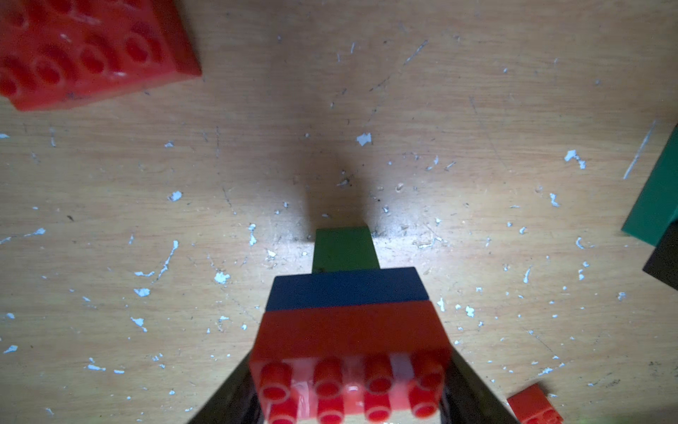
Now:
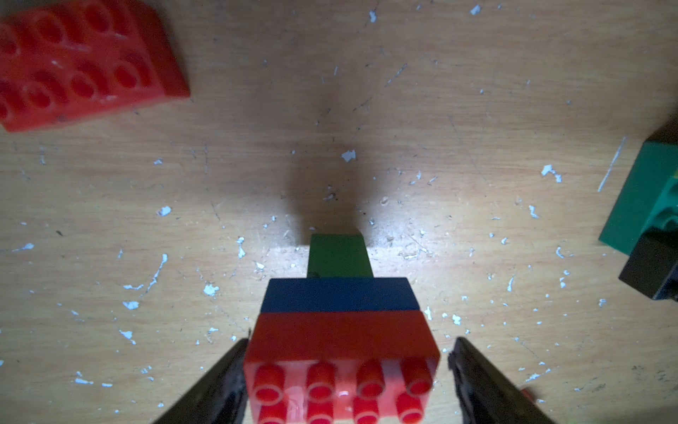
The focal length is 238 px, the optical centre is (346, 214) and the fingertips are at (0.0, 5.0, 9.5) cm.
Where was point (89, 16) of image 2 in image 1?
out of view
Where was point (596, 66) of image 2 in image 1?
[628, 43]
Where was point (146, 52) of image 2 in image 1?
[156, 24]
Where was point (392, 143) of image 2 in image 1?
[409, 126]
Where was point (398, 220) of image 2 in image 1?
[413, 208]
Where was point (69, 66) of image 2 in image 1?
[78, 39]
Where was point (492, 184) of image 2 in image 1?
[512, 171]
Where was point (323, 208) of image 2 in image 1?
[336, 194]
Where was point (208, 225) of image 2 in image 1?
[220, 211]
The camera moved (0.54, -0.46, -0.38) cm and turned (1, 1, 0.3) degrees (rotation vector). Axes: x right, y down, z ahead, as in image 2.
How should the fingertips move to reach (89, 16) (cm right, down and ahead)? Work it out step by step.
Same point in image 1: out of view, so can't triangulate
Estimated depth: about 8.1 cm
Right of the camera: about -8.8 cm
Down from the camera: about -6.3 cm
Offset = (right, down, depth) - fingertips = (-8.8, -6.3, 8.1) - (0.0, 5.0, 9.5) = (-8.8, -11.3, -1.4) cm
If I closed now, would that point be between the fingertips? no
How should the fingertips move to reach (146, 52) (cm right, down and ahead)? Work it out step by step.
Same point in image 1: (156, 24)
Lens distortion: small
With the camera's turn undone = (156, 24) rotated by (-1, -1, -0.3) degrees = (151, 29)
Disparity in y = 29 - 52 = -23 px
Pixels from centre = 29 - 214 = -185 px
Depth = (focal length * move down - pixels from centre * move ahead) / disparity = (238 * (-0.46) - (-185) * (-0.38)) / (-23) = (-109.48 - 70.3) / (-23) = -179.78 / (-23) = 7.8 cm
Right of the camera: about -6.6 cm
Down from the camera: about -5.0 cm
Offset = (right, down, depth) - fingertips = (-6.6, -5.0, 7.8) - (0.0, 5.0, 9.5) = (-6.6, -10.0, -1.7) cm
If I closed now, would that point be between the fingertips? no
